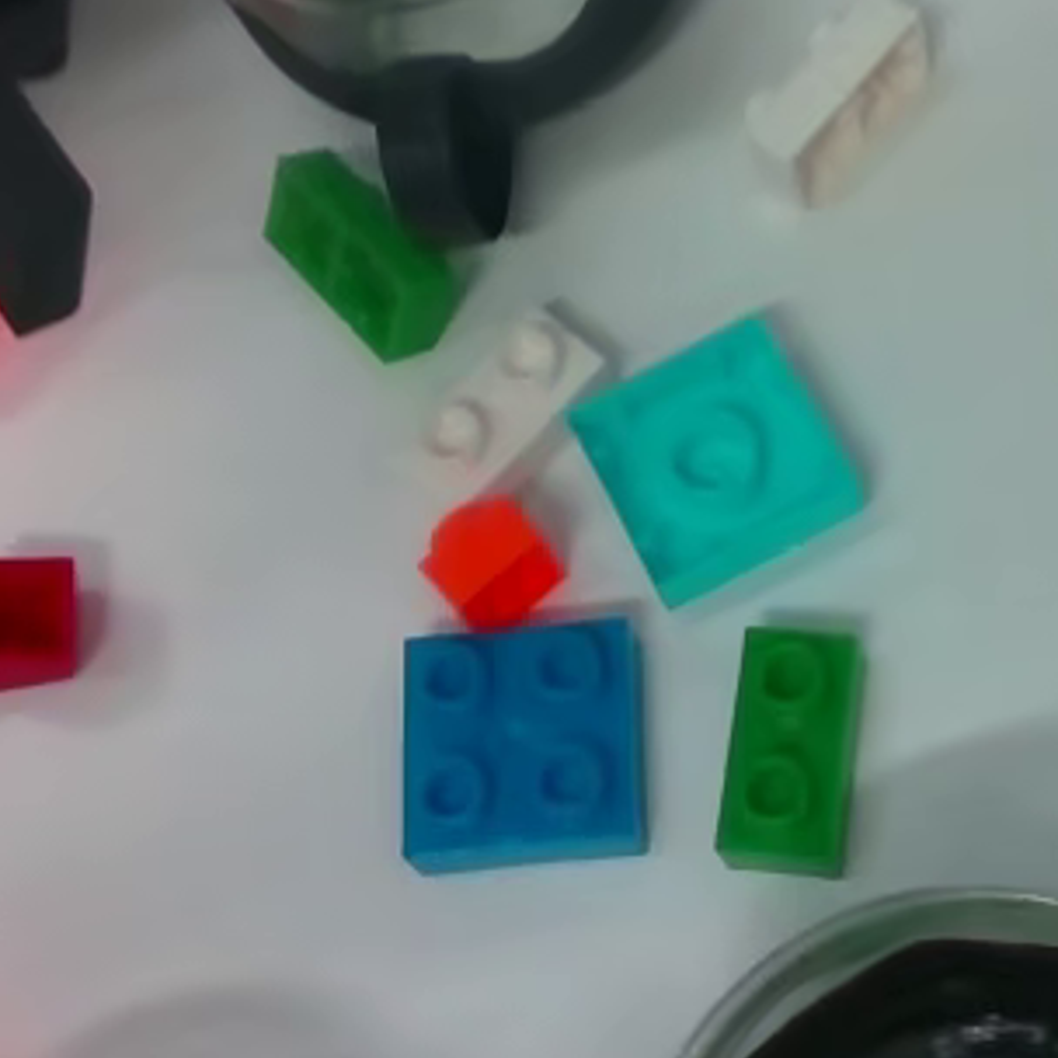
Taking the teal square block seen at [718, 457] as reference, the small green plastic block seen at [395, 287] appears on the left side in the photo.
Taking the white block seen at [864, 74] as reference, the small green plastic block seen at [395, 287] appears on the left side in the photo.
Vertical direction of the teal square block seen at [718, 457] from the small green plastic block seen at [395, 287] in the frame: down
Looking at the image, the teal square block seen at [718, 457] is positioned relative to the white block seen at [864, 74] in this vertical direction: down.
